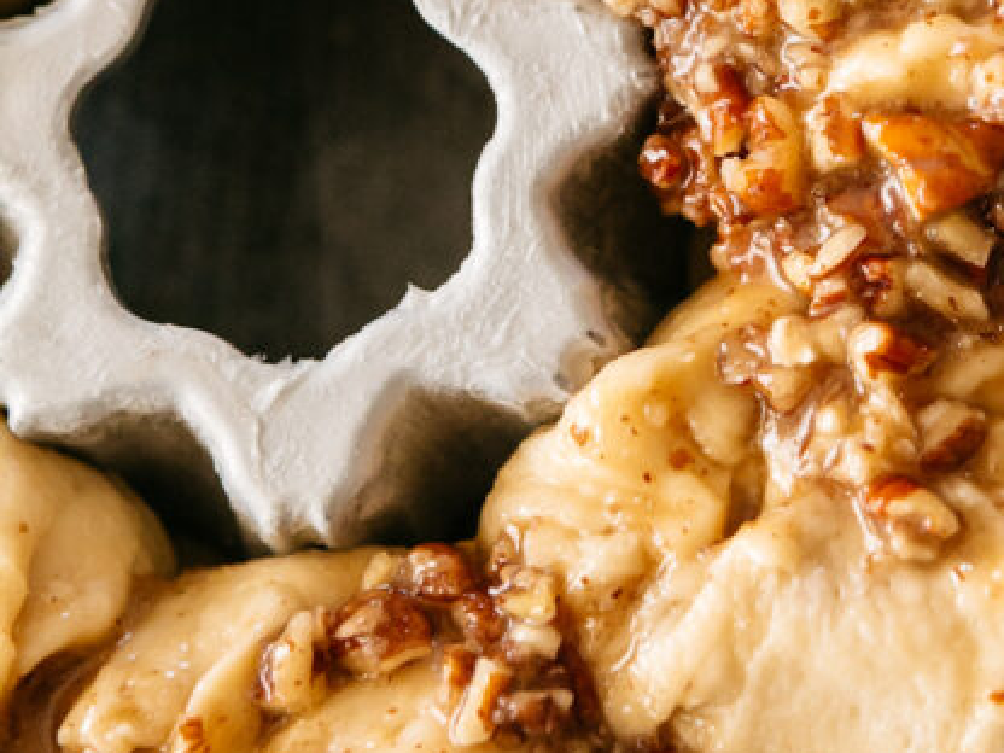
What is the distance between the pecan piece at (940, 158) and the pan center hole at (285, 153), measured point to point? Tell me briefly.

That's roughly 9.4 cm.

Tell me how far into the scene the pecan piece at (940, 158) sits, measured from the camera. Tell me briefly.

It's about 28.7 cm away.

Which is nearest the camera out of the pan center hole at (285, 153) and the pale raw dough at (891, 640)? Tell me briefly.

Looks like the pale raw dough.

